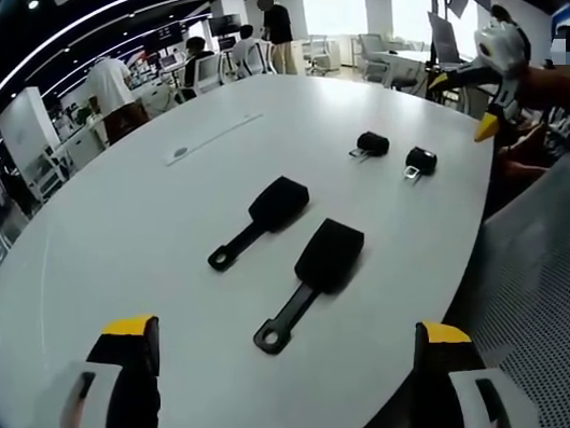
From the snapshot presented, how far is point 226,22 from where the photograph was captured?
2.984 meters

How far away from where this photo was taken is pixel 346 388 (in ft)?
0.498

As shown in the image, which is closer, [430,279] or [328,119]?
[430,279]

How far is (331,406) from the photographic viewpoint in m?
0.142

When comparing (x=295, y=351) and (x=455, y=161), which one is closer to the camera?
(x=295, y=351)

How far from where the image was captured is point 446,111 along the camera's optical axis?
1.687 ft

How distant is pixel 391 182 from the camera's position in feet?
1.057

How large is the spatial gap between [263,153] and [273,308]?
11.53 inches

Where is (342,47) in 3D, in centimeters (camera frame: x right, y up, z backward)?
(111.3, 322.2, -348.5)

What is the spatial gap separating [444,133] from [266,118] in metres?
0.447

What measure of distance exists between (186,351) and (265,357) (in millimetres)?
84

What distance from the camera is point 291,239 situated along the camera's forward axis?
0.901ft

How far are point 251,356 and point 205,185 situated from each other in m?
0.285

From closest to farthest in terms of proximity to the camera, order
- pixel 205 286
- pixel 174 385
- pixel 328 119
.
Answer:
pixel 174 385 < pixel 205 286 < pixel 328 119

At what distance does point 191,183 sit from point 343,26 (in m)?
4.616

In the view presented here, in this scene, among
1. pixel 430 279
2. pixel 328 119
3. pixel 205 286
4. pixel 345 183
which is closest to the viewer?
pixel 430 279

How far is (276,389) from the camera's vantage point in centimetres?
16.0

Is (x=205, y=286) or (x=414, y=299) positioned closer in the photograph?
(x=414, y=299)

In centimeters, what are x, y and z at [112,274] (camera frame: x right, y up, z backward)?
(-26.2, -9.2, -26.6)

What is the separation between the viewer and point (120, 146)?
64.9 centimetres

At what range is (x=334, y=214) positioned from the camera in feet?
0.965

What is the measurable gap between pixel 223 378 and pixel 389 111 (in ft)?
2.101

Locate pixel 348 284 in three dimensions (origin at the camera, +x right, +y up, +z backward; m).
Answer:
(0.066, -0.073, -0.225)
